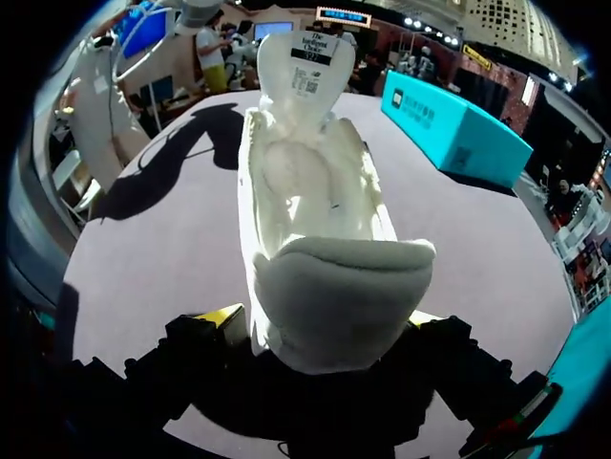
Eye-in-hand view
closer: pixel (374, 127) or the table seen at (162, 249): the table seen at (162, 249)
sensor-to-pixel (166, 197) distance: 0.213m
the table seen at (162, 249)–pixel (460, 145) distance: 0.461m
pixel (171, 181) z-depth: 0.235m
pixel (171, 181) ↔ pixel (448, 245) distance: 0.387m
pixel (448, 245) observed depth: 0.205m
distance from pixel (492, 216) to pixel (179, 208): 0.478m
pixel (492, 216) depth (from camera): 0.255m
